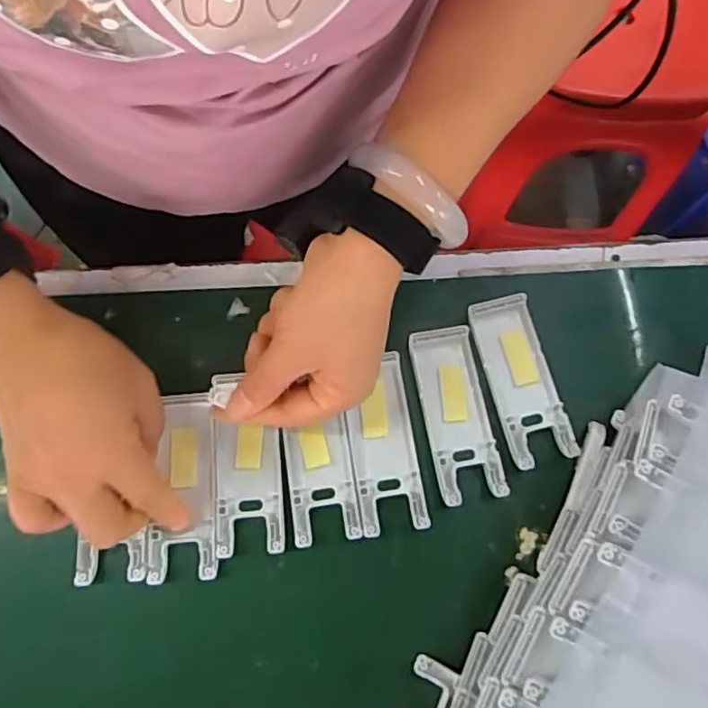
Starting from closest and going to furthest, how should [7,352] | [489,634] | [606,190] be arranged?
[7,352], [489,634], [606,190]

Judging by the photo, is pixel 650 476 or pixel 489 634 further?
pixel 489 634

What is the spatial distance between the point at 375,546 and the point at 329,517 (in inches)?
1.24

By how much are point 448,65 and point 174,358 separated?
0.789ft

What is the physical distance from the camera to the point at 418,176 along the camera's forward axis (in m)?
0.30

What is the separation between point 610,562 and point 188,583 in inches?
9.02

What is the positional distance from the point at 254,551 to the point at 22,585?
134 millimetres

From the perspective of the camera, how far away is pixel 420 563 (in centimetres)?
37.8

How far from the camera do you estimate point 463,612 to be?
0.37 m

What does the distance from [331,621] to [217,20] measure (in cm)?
31.1

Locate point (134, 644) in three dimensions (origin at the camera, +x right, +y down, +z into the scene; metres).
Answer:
(-0.126, 0.162, 0.370)

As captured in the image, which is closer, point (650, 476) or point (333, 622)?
point (650, 476)

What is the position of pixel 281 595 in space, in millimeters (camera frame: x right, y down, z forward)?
(-42, 135, 372)

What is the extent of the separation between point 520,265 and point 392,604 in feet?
0.75

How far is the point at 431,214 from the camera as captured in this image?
0.30 m

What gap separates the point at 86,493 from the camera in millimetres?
322

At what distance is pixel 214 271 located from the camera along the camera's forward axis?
0.42m

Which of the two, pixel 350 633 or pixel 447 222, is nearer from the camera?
pixel 447 222

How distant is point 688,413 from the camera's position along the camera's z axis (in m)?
0.33

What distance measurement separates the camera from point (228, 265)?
1.385 ft

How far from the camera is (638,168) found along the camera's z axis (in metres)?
1.31

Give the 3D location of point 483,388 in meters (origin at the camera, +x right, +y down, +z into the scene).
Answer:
(0.082, 0.019, 0.403)

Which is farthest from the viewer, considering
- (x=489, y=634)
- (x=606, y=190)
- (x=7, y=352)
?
(x=606, y=190)
